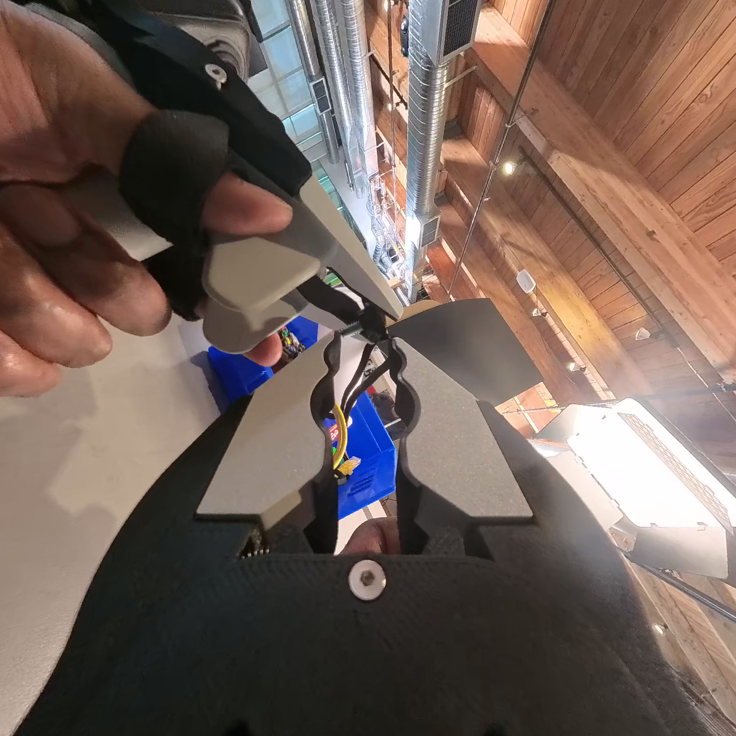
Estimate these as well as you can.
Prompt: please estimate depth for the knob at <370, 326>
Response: ~5.8 inches

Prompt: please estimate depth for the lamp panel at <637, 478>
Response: ~22.3 inches

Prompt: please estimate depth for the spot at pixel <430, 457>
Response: ~3.0 inches

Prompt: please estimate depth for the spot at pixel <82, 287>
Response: ~3.7 inches

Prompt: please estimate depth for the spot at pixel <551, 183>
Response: ~120.7 inches

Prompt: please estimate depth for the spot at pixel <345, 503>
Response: ~10.9 inches

